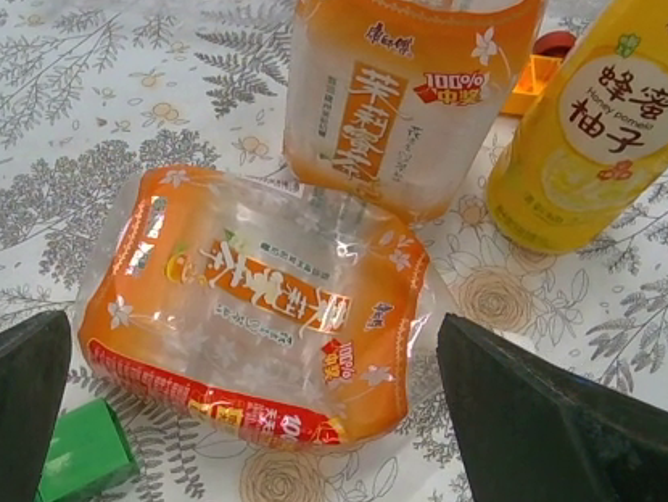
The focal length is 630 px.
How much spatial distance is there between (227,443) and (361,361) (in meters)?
0.082

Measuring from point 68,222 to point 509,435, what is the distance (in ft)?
0.956

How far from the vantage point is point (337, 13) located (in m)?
0.240

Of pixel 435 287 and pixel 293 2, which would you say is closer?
pixel 435 287

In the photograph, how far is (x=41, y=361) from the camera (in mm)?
125

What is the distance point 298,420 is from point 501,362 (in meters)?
0.155

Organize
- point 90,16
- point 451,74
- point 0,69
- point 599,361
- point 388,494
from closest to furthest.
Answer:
point 451,74 → point 388,494 → point 599,361 → point 0,69 → point 90,16

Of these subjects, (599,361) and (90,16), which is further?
(90,16)

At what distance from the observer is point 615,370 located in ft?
1.110

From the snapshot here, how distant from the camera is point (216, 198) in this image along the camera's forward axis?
277 millimetres

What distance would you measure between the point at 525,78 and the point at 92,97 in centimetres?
26.7

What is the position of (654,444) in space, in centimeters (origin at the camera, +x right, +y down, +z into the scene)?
(3.8, 2.3, 7.9)

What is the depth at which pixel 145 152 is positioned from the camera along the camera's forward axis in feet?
1.194

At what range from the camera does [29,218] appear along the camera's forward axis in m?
0.336

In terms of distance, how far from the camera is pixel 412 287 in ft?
0.932

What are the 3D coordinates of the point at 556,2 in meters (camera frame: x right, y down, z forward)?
(0.149, -0.168, 0.443)

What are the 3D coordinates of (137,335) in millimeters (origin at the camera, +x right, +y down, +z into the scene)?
(-78, 34, 244)

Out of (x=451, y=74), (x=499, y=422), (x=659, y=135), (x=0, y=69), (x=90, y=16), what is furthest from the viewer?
(x=90, y=16)

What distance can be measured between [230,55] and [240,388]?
236 mm

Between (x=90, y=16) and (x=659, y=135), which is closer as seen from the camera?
(x=659, y=135)

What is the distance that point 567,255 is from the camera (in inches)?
14.42

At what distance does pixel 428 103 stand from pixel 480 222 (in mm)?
130

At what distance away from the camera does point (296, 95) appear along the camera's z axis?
0.288 meters
